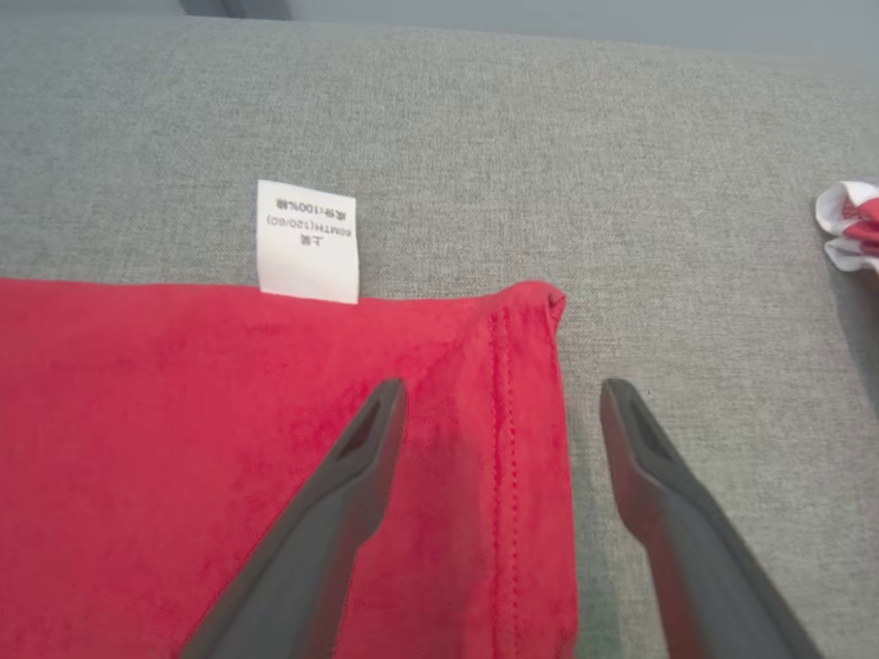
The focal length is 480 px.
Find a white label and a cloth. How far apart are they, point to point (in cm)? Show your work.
White label: pixel (304, 238), depth ≈ 12.7 cm
Cloth: pixel (109, 421), depth ≈ 11.8 cm
Difference in the image plane ≈ 6.5 cm
Depth difference = 12.7 - 11.8 = 0.9 cm
Total distance = √(difference in the image plane² + depth difference²) = √(6.5² + 0.9²) = 6.6 cm
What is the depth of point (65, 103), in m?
0.161
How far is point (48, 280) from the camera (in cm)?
13.1
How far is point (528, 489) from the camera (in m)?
0.112
